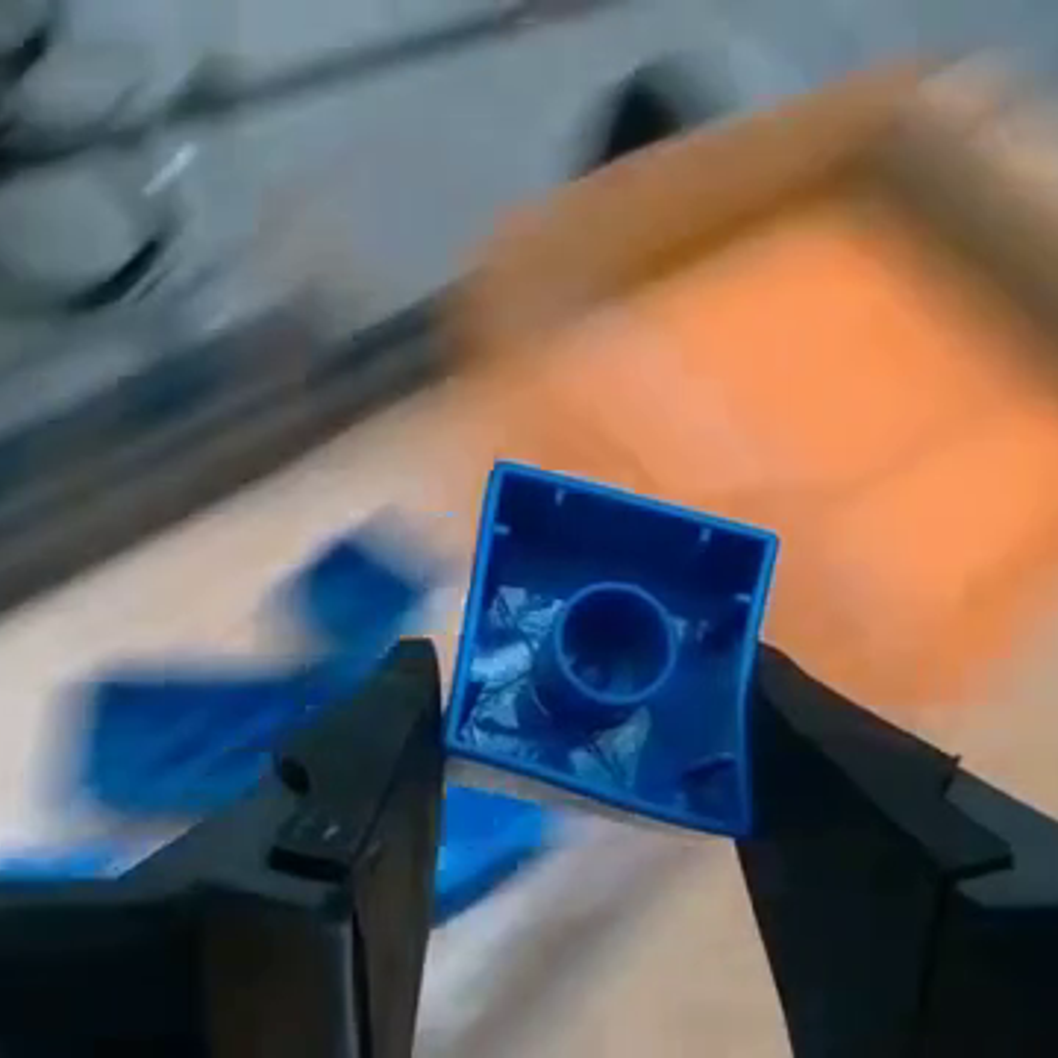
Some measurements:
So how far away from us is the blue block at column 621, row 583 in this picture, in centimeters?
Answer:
10.0 centimeters
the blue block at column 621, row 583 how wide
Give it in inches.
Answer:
1.1 inches
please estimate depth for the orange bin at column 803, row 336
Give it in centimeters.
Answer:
37.2 centimeters
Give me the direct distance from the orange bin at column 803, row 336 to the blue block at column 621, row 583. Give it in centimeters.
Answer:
30.3 centimeters
